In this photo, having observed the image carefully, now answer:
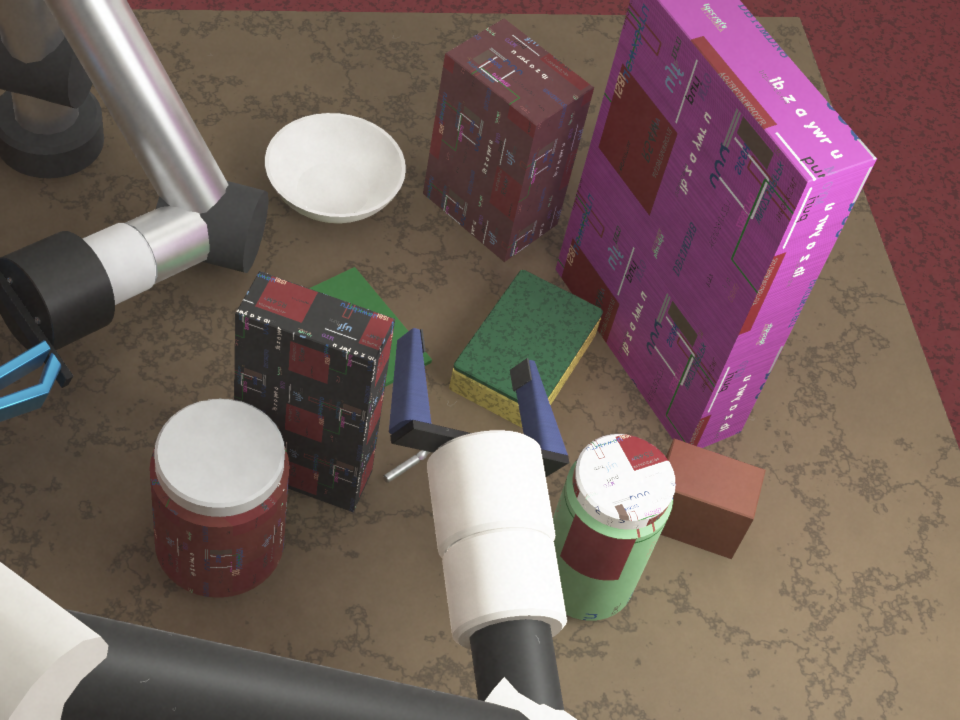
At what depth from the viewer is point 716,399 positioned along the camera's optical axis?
1.097 meters

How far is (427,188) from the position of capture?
126.0 centimetres

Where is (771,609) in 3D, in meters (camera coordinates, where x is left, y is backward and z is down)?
(-0.206, -1.084, 0.176)

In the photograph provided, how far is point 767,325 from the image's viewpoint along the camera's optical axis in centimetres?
104.0

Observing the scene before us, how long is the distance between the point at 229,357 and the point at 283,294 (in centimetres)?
20.3

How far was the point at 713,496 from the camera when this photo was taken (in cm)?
106.2

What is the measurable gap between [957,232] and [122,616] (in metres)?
1.950

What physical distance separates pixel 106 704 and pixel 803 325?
2.521ft

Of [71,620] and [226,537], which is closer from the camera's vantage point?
[71,620]

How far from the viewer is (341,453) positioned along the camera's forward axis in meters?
1.029

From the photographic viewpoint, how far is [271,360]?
972 mm

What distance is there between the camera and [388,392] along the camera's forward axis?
1148mm

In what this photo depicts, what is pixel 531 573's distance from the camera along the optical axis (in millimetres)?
862

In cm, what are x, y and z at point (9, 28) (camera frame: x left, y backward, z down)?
(34.0, -111.2, -24.0)

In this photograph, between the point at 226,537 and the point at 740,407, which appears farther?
the point at 740,407

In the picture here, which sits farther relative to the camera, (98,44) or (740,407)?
(740,407)

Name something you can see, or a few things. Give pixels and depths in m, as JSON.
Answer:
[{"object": "jar", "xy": [610, 522], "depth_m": 0.954}, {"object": "bowl", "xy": [335, 167], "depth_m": 1.268}]

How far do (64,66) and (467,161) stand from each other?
31.0 cm
